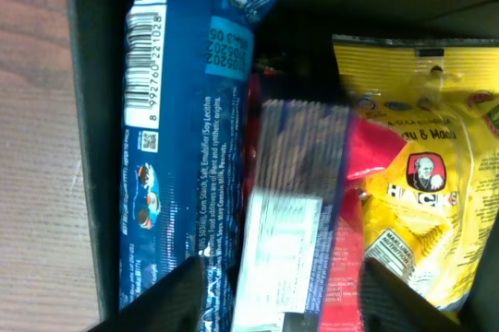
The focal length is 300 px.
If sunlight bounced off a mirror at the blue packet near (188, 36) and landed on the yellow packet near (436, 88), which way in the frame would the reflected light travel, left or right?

right

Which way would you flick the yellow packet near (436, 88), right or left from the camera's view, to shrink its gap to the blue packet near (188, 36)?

left

